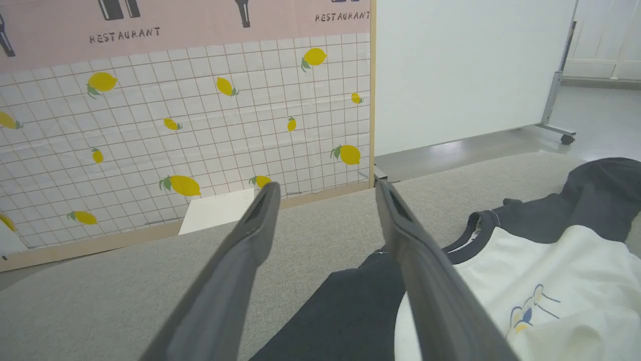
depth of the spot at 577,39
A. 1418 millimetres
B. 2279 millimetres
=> B
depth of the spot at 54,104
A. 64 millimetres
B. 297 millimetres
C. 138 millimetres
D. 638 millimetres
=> D
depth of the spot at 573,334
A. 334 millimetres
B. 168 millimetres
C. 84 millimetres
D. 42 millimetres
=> B
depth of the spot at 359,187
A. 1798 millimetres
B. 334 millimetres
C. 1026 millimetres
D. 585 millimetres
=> C
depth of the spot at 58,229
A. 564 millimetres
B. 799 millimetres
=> B
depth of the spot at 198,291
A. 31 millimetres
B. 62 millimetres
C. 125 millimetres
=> B
